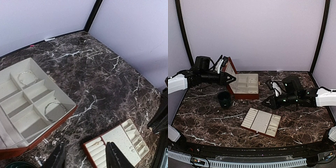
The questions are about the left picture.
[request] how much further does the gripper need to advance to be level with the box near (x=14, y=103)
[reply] 0.202m
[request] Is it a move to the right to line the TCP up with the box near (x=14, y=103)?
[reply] No
